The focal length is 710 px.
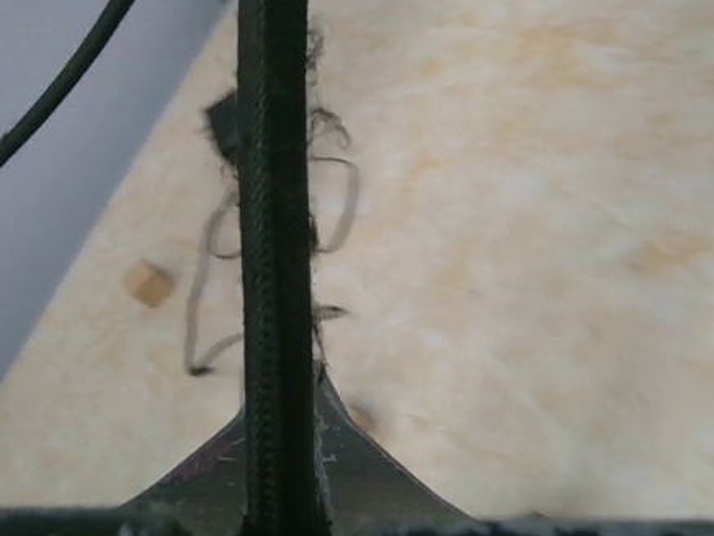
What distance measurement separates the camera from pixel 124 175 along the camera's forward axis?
2.739 ft

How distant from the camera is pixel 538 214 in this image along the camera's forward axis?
1.590 ft

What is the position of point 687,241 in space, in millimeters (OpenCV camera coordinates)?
(193, -16, 426)

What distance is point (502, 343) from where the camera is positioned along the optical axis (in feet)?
1.482

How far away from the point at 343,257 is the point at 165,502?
18.93 inches

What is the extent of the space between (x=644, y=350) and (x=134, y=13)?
0.672m

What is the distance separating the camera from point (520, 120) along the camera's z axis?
0.531 meters

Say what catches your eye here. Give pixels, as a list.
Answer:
- braided stretch [275,205]

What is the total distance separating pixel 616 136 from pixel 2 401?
0.609 meters

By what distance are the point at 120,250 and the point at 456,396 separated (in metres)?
0.409

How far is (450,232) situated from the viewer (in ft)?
1.684

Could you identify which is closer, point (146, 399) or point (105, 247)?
point (146, 399)

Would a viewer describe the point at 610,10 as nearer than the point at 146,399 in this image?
Yes

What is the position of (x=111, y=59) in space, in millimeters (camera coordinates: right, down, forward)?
(-280, -238, 792)

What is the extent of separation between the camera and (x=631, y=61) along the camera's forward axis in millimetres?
508

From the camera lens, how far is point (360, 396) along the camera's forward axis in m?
0.484

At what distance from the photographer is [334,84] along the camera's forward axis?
26.16 inches

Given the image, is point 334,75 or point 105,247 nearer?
point 334,75
